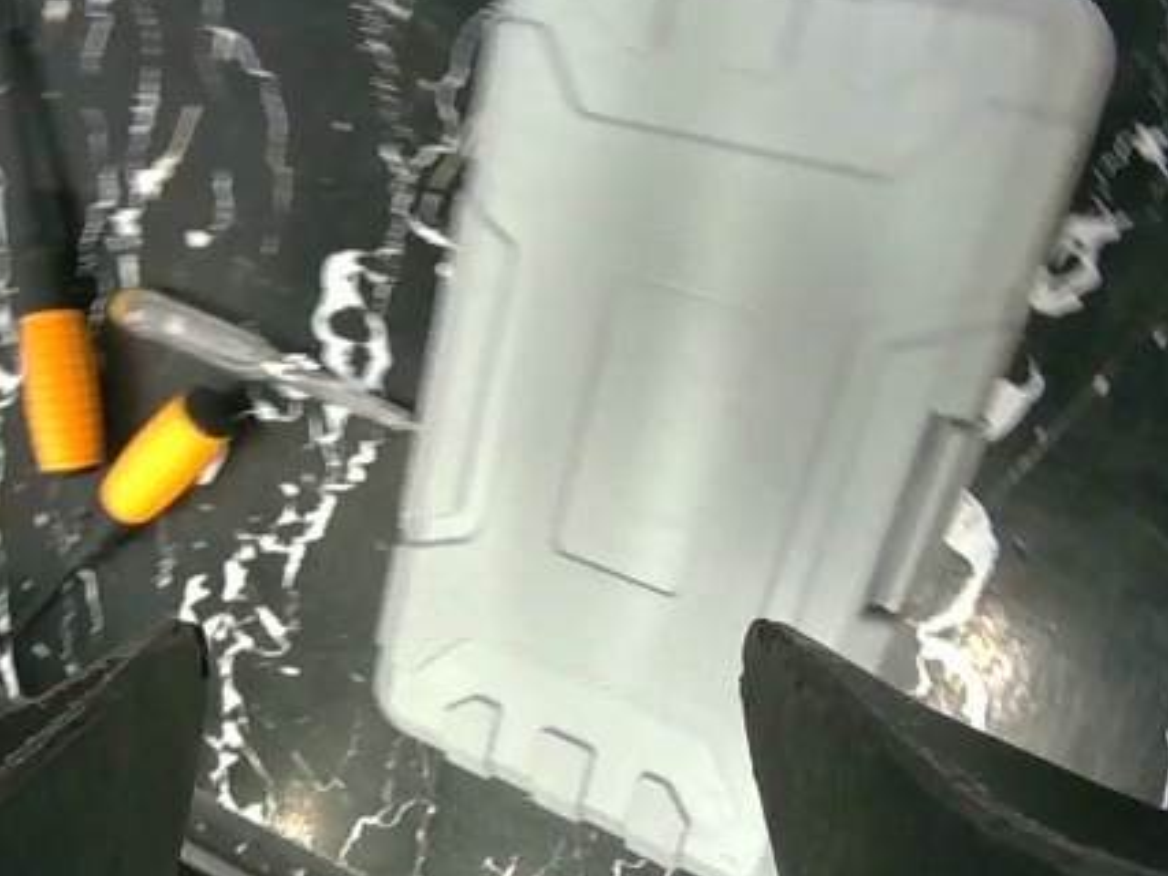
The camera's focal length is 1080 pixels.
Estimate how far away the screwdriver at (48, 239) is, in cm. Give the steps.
True size ≈ 15.4 cm
Edges: (26, 6), (70, 472)
Apparent size = √((70 − 26)² + (472 − 6)²) = 468 px
Distance = focal length × true size / apparent size = 1080 × 15.4 / 468 = 35.5 cm
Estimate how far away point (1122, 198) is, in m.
0.219
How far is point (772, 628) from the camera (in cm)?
14.0
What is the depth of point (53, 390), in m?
0.356
